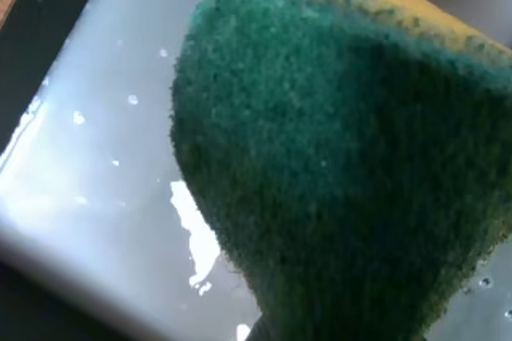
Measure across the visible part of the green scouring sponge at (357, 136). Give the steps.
Actual size: about 4.6 cm
Edge pixels: (224, 249), (479, 34)
Apparent size = sqrt((479 - 224)^2 + (249 - 34)^2) = 334 px
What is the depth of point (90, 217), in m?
0.254
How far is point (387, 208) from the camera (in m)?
0.064
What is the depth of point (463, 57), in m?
0.066
